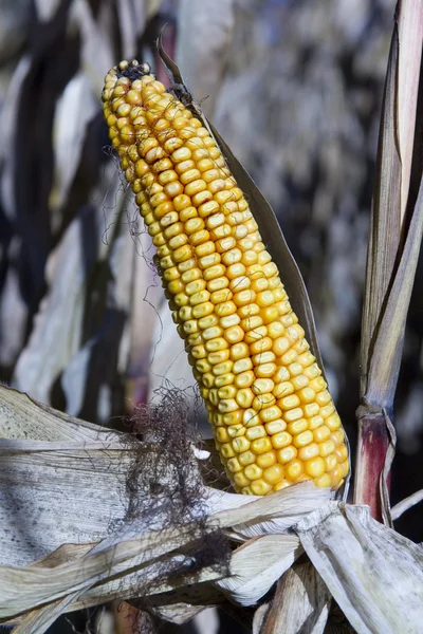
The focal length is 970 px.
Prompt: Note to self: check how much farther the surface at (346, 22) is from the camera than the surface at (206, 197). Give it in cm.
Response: 10.9 centimetres

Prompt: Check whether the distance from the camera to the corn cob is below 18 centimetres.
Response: no

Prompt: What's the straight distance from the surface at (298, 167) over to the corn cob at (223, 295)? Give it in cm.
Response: 16.4 centimetres

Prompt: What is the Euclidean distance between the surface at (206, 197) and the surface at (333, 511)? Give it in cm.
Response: 13.9 centimetres

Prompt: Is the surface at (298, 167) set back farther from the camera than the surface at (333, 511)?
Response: yes

